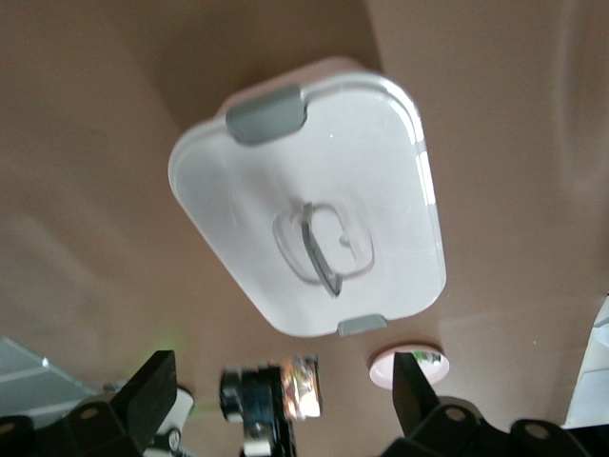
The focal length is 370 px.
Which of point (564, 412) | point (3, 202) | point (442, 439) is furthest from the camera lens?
point (564, 412)

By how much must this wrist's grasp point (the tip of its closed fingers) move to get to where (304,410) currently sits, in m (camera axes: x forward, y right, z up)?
(0.171, 0.008, -0.100)

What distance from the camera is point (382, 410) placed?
1.029 metres

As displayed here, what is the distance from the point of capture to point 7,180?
1.687ft

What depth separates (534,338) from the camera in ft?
2.631

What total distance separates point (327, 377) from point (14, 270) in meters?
0.682

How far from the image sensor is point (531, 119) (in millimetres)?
466

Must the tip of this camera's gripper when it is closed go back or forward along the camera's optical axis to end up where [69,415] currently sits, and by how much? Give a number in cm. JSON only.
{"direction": "back", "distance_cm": 6.2}

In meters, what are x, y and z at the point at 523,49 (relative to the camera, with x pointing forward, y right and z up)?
(0.412, 0.244, 0.206)

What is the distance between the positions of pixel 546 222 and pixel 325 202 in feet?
1.385

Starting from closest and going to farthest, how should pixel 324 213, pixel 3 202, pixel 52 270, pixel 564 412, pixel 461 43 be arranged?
1. pixel 324 213
2. pixel 461 43
3. pixel 3 202
4. pixel 52 270
5. pixel 564 412

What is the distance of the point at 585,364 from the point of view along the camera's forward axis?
87.9 centimetres

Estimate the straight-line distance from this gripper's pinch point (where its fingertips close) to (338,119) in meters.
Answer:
0.210

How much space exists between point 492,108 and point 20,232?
28.06 inches

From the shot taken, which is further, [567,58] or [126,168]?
[126,168]

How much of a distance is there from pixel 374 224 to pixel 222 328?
493mm

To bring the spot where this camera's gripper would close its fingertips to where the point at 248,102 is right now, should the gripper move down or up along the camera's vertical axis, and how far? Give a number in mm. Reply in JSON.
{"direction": "up", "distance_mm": 169}

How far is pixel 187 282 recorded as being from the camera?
660mm

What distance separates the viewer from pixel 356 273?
0.435 m

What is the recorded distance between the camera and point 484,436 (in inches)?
3.96

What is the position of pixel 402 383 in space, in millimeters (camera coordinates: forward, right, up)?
(136, 35, -56)

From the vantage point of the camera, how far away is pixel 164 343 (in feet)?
2.589

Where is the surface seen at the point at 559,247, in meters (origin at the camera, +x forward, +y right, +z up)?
(0.617, 0.425, -0.024)

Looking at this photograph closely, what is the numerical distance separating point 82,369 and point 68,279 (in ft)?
1.099

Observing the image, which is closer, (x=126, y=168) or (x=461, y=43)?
(x=461, y=43)

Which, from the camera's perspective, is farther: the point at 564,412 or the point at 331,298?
the point at 564,412

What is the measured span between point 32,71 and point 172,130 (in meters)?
0.160
